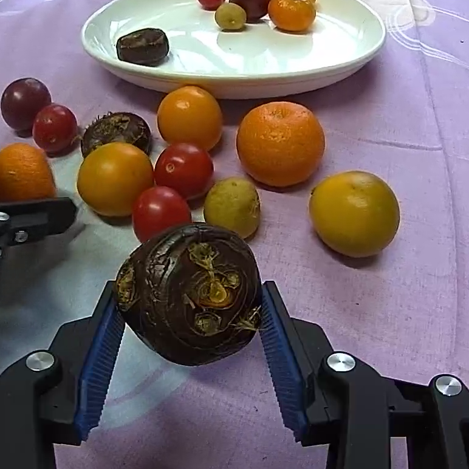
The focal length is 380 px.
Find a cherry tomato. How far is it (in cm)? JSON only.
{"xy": [161, 208], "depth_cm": 16.1}
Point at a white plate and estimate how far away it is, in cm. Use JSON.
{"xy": [262, 61], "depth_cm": 27.5}
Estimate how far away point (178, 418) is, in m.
0.123
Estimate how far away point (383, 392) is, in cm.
6.4
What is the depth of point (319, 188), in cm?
16.1
